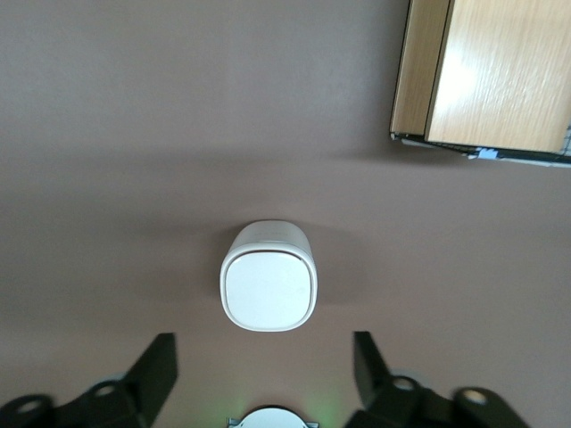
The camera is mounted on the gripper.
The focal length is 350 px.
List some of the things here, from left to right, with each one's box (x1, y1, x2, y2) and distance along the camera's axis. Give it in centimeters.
white plastic container: [220, 220, 318, 332]; 46.8 cm
light wooden cabinet: [391, 0, 571, 152]; 37.6 cm

